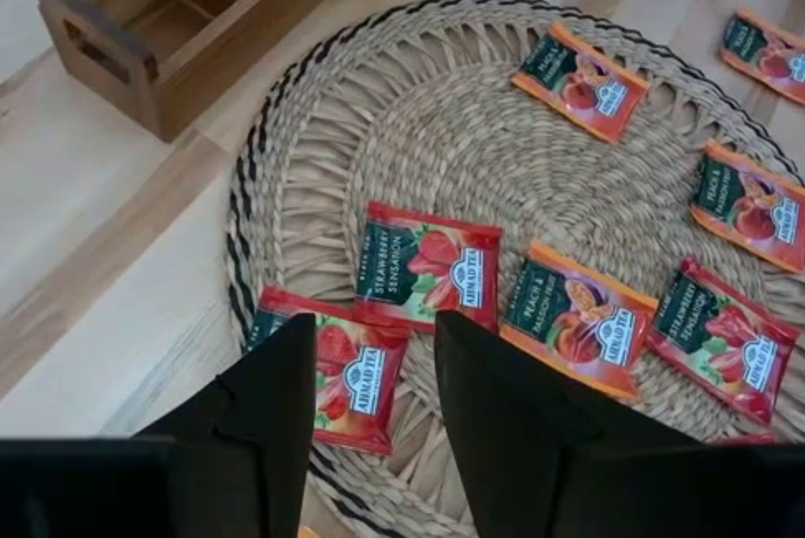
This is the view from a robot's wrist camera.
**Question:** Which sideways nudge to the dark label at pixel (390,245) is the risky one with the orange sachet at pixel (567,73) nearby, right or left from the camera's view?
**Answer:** right

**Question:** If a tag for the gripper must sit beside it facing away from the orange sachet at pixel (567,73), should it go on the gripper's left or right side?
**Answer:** left

